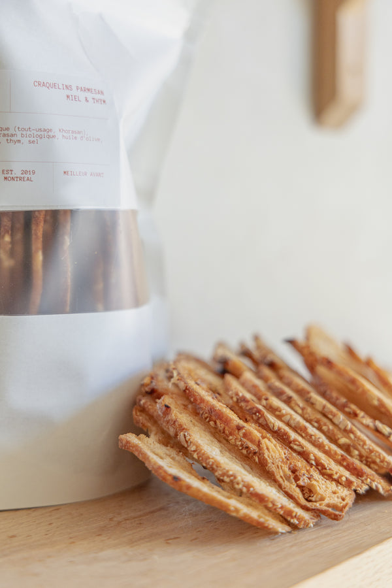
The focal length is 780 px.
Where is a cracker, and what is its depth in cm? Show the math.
Pixel: (263, 449)
Endpoints: (174, 364), (338, 509)
Size in the image = √((338 − 174)² + (509 − 364)²) = 219 px
Real size ≈ 8.5 cm
Depth = focal length × real size / size in the image = 780 × 8.5 / 219 = 30.3 cm
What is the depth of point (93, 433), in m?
0.327
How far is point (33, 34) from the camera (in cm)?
31.2
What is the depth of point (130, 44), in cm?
33.6
